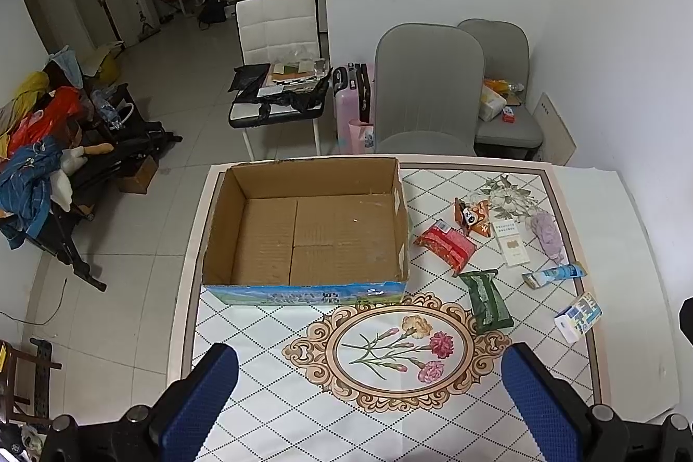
<question>The small blue-white box or the white chair, farther from camera?</question>
<answer>the white chair</answer>
<question>Checking: how far is the lilac soft cloth seen at 546,232 from my camera right now?</question>
<answer>62.4 centimeters</answer>
<question>For a two-finger grasp, how wide is the red packet?</question>
<answer>6.3 centimeters</answer>
<question>Guess how far the orange snack bag is from the lens.</question>
<answer>59.3 centimeters</answer>
<question>I'd like the distance from the camera to the blue tube.</question>
<answer>55.7 centimeters</answer>
<question>Depth estimate for the green tissue pack, please.</question>
<answer>51.8 centimeters</answer>
